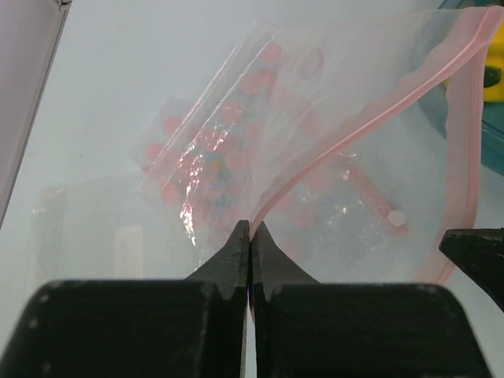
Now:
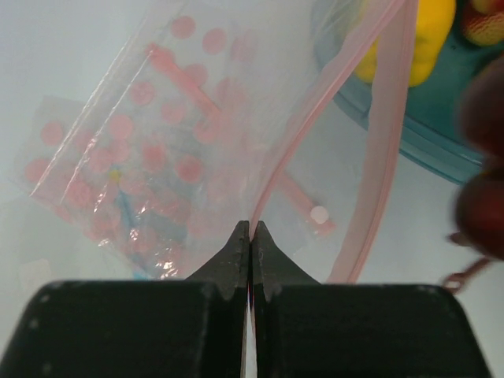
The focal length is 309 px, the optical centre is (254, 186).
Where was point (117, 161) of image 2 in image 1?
[221, 152]
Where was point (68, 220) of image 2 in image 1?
[168, 194]
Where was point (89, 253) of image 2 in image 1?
[180, 225]
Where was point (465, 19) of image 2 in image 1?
out of view
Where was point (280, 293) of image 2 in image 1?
on the gripper
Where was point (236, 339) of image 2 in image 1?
on the gripper
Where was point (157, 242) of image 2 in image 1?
hidden
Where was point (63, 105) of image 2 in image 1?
[184, 105]
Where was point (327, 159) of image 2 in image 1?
[408, 172]
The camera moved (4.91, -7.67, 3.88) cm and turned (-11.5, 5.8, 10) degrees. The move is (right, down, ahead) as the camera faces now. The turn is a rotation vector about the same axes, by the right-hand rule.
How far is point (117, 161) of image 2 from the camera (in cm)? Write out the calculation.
In image 1: (221, 152)
Lens distortion: small
Without the rotation = (221, 152) rotated by (11.5, -5.8, -10) degrees = (175, 96)
Disparity in y = 96 - 161 = -65 px
Pixels from centre = 96 - 186 = -90 px
Depth = (focal length * move down - pixels from centre * move ahead) / disparity = (309 * (-7.67) - (-90) * 3.88) / (-65) = (-2370.03 - (-349.2)) / (-65) = -2020.83 / (-65) = 31.1 cm
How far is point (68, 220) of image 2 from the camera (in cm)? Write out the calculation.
In image 1: (168, 194)
Lens distortion: small
Without the rotation = (168, 194) rotated by (11.5, -5.8, -10) degrees = (129, 149)
Disparity in y = 149 - 220 = -71 px
Pixels from centre = 149 - 186 = -37 px
Depth = (focal length * move down - pixels from centre * move ahead) / disparity = (309 * (-7.67) - (-37) * 3.88) / (-71) = (-2370.03 - (-143.56)) / (-71) = -2226.47 / (-71) = 31.4 cm
